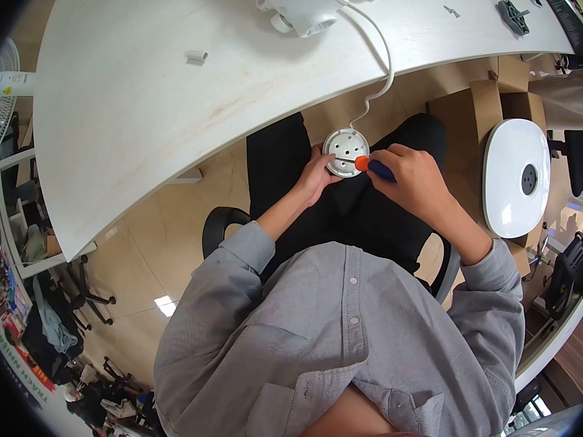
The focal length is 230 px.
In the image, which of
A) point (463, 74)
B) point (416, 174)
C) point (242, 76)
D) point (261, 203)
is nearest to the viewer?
point (242, 76)

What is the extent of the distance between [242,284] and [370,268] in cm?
22.0

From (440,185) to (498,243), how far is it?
16.4 cm

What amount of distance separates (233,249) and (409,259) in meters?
0.41

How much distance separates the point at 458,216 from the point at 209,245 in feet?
1.48

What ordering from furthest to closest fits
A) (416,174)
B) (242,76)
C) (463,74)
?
1. (463,74)
2. (416,174)
3. (242,76)

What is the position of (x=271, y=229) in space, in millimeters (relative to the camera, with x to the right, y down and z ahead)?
(-38, 21, 426)

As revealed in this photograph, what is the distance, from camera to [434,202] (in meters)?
0.26

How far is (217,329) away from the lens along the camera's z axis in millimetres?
256

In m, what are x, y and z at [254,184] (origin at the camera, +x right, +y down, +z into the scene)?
(-0.085, -0.077, 0.505)

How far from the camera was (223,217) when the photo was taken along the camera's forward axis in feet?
1.52

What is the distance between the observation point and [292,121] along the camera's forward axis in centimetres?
47.3

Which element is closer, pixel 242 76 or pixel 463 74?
pixel 242 76

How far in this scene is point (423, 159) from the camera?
0.25 m

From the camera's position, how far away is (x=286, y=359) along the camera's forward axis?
0.712 ft

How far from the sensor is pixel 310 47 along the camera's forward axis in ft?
0.57

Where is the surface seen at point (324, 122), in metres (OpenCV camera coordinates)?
(0.132, -0.399, 0.870)

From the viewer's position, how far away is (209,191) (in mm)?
985

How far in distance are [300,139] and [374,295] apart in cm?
37.1

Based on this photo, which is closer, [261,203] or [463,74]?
[261,203]

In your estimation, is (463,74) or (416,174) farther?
(463,74)

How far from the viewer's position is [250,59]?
0.583 feet

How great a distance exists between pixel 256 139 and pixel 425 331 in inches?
18.72
